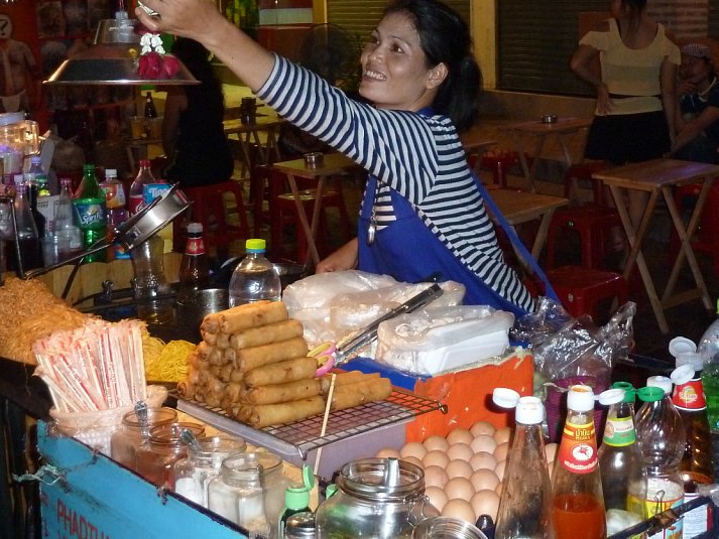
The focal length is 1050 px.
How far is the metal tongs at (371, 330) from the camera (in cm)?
265.0
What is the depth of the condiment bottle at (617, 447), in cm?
204.3
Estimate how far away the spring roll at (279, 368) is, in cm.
233.0
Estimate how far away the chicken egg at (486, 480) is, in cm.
217.4
